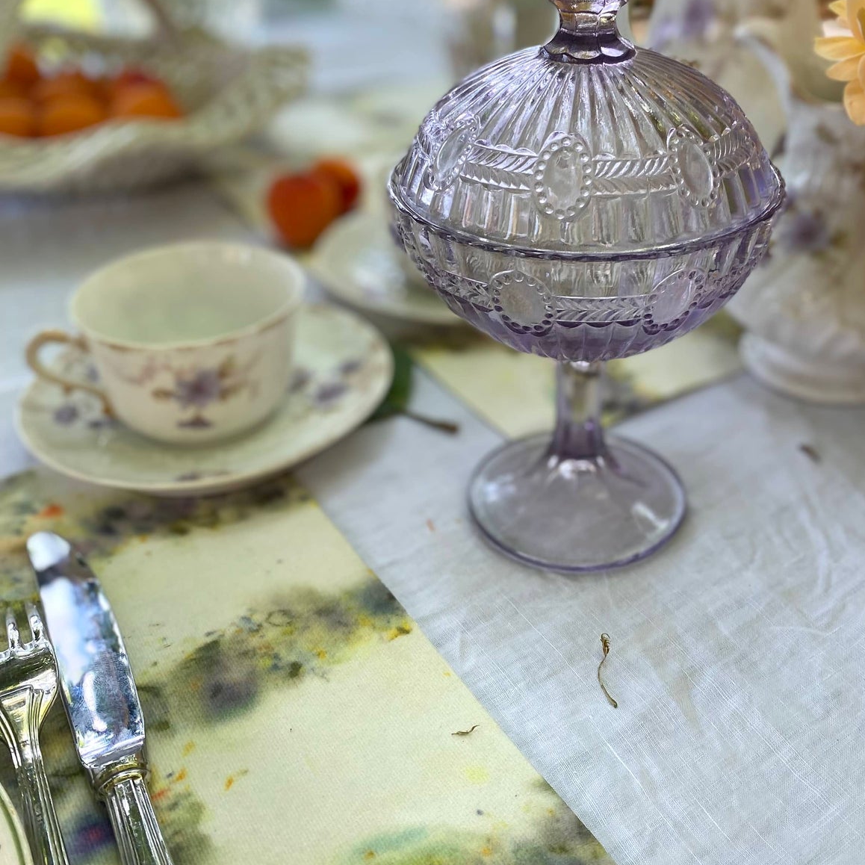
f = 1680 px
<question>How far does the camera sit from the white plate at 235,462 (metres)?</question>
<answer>Roughly 0.663 metres from the viewpoint.</answer>
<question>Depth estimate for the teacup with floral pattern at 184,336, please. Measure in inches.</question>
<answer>It's 28.5 inches away.</answer>
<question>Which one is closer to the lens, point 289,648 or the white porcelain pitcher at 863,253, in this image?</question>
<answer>Point 289,648 is closer.</answer>
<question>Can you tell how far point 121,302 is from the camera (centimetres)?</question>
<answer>Roughly 70.2 centimetres.</answer>
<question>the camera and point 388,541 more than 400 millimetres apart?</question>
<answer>yes</answer>
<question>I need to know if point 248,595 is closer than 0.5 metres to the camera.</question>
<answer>no</answer>
